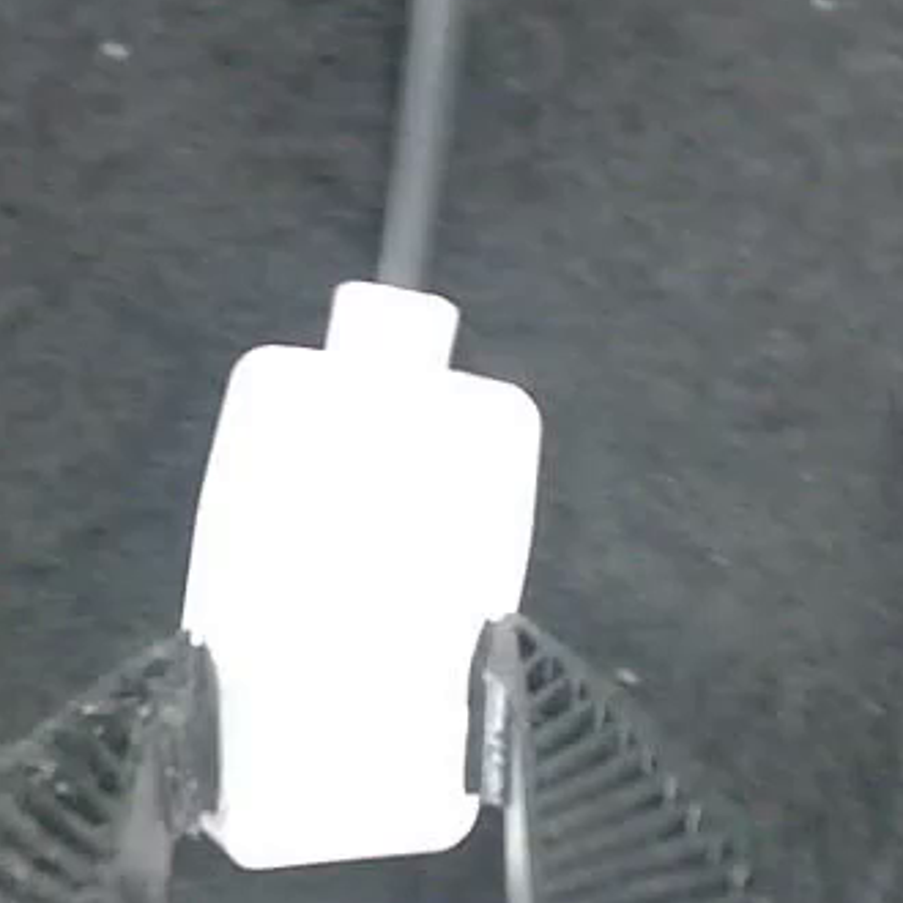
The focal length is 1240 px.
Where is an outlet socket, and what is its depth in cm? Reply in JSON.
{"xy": [365, 556], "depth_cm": 12.7}
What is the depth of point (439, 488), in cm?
12.7
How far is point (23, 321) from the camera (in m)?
0.13
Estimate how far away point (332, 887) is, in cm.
14.6
